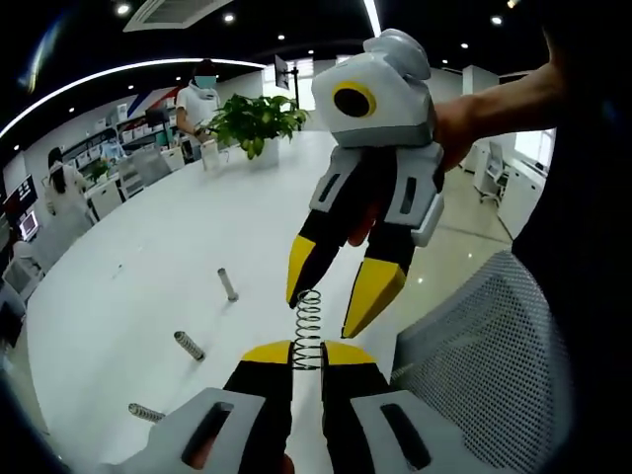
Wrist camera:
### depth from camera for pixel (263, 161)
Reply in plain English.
Its depth is about 77.2 centimeters.

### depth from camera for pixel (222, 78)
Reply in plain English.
Its depth is about 426.0 centimeters.

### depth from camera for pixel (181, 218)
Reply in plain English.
Its depth is about 50.9 centimeters.

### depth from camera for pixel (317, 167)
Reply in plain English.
Its depth is about 77.1 centimeters.

